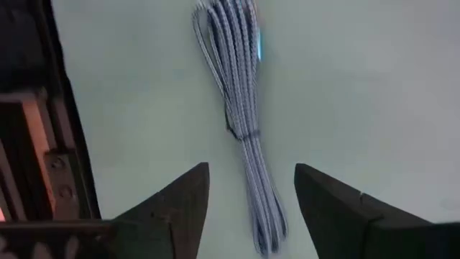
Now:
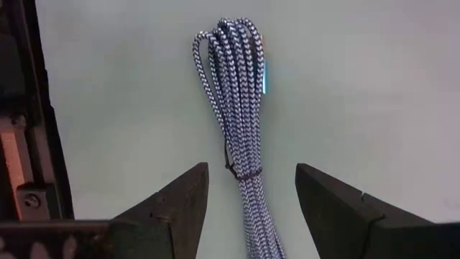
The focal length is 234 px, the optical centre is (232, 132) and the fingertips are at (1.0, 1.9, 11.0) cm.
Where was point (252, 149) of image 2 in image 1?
[250, 114]
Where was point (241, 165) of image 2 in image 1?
[241, 128]
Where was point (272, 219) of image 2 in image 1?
[271, 179]
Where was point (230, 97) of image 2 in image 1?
[228, 65]
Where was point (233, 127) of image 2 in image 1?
[232, 93]
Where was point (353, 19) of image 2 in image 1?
out of view
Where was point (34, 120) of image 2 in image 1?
[53, 91]
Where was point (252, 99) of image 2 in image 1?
[248, 67]
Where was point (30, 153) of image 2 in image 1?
[52, 122]
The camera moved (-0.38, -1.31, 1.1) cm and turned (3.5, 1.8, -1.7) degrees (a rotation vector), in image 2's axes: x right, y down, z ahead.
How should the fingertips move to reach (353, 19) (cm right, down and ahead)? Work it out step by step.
In image 1: out of view, so can't triangulate
Depth by eye ≈ 10.8 cm
Right of the camera = (x − centre x) × depth ÷ focal length = (353 − 232) × 10.8 ÷ 234 = 5.6 cm
Down from the camera = (y − centre y) × depth ÷ focal length = (19 − 132) × 10.8 ÷ 234 = -5.2 cm
From the fingertips = (right, down, depth) − fingertips = (5.6, -5.2, 10.8) − (1.0, 1.9, 11.0) = (4.6, -7.1, -0.2) cm
Between the fingers? no
